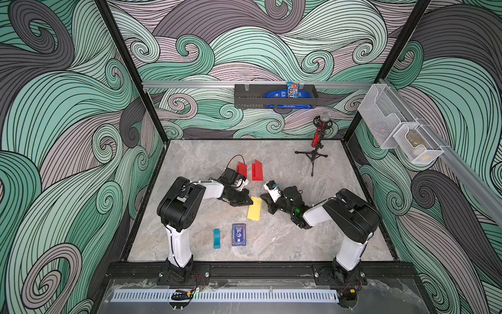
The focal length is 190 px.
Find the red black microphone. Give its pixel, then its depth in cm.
(323, 122), 97.5 cm
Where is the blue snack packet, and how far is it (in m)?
(292, 90), 0.917 m
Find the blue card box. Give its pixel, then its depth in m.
(238, 231), 0.846 m
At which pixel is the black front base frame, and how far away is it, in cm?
(140, 272), 76.7 cm
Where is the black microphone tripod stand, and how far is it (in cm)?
(313, 155), 107.7 cm
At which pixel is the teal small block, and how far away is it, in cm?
(216, 232), 85.0 cm
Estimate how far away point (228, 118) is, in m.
1.161
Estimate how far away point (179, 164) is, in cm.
111.2
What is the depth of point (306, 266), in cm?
77.7
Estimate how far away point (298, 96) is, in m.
0.917
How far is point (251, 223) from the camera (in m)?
0.883
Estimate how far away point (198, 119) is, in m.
1.172
